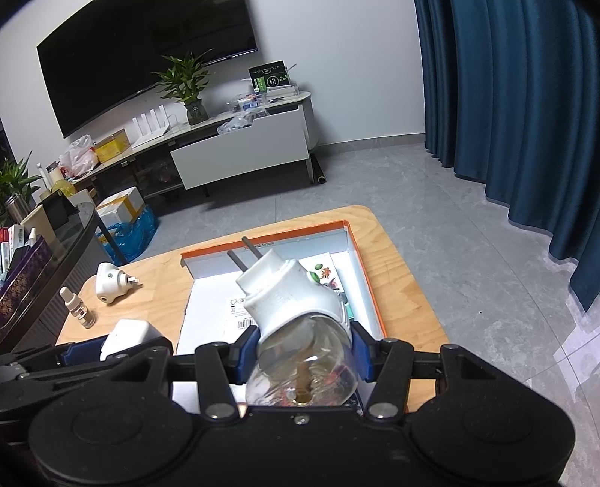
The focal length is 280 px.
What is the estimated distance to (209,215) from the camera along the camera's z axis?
4.401ft

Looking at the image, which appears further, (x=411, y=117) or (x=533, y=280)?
(x=411, y=117)

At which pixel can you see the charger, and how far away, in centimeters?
[128,335], 15.6 centimeters

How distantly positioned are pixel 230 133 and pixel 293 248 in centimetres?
92.6

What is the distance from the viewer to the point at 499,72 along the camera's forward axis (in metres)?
0.660

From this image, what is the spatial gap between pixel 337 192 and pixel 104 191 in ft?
4.242

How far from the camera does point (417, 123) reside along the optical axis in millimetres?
1487

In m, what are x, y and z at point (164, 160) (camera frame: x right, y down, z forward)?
(-0.722, -0.537, 1.254)

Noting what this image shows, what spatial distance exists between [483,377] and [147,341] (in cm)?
17.9

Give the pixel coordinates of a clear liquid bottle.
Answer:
[298,322]

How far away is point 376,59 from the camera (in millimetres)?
1215

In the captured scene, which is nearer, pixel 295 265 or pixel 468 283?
pixel 295 265

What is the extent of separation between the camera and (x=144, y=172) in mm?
1269

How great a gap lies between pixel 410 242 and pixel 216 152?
87.4cm

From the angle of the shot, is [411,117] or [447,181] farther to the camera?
[411,117]

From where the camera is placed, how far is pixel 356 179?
1346 millimetres

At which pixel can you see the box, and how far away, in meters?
(215, 296), 0.349 meters

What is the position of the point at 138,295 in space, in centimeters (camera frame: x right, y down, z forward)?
(-26.1, 5.0, 38.6)

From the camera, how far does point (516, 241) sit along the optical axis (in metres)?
0.811

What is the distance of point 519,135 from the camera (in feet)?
2.409
